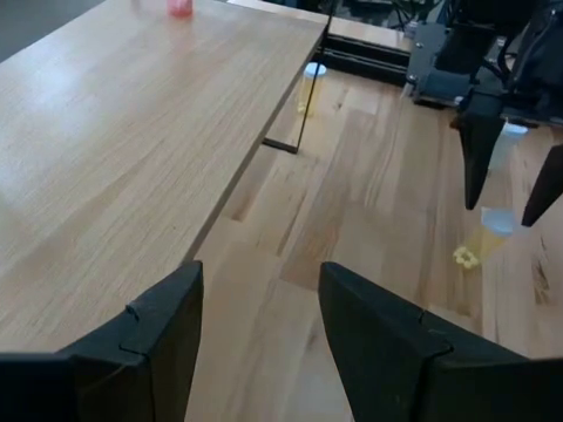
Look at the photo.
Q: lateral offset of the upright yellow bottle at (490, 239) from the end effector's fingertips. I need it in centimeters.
Right 20.5 centimeters

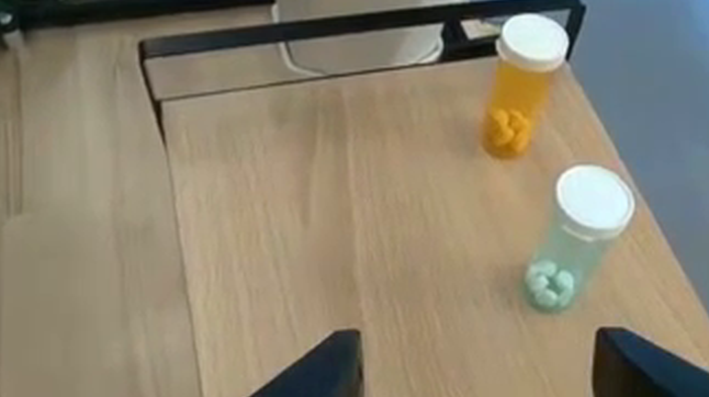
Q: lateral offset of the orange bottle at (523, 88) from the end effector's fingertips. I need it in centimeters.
Right 2.9 centimeters

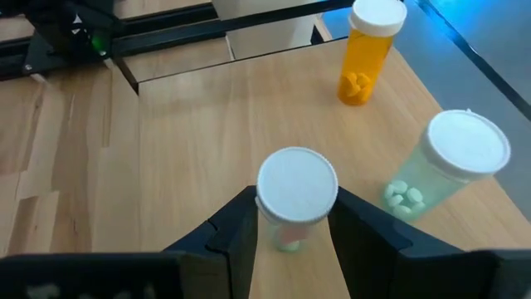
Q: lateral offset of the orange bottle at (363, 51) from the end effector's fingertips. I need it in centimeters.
Right 3.9 centimeters

